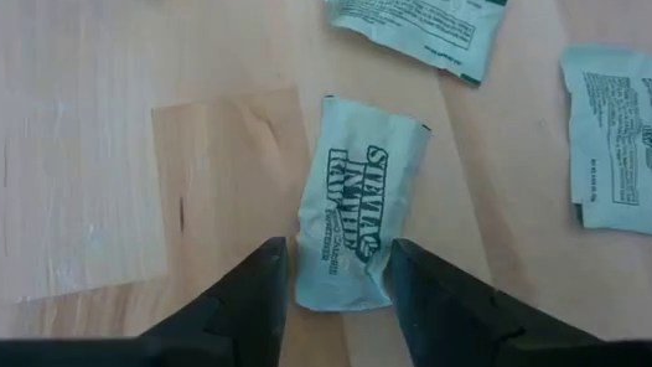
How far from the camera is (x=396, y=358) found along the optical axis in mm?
106

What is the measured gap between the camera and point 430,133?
12.0 cm

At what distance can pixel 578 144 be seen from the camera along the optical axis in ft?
0.406

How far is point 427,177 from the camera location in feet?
0.383

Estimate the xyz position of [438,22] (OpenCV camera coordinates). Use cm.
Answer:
(3.4, -4.9, 12.4)

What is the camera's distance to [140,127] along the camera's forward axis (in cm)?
11.1

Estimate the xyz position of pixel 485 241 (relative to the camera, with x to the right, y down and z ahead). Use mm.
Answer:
(45, 16, 115)

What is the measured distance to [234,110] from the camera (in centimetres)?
11.5

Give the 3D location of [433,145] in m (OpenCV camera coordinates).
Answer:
(0.031, -0.011, 0.119)

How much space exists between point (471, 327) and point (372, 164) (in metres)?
0.056

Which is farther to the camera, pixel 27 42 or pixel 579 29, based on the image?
pixel 579 29

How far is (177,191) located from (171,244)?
1.5cm

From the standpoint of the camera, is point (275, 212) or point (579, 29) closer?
point (275, 212)

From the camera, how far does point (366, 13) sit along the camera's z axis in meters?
0.122

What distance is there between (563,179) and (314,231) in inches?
2.99

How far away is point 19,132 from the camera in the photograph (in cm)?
10.7

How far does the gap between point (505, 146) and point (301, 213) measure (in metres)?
0.064

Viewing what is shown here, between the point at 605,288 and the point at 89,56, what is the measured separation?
162mm

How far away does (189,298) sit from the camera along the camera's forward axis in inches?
4.05

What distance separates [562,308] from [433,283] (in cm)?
5.8
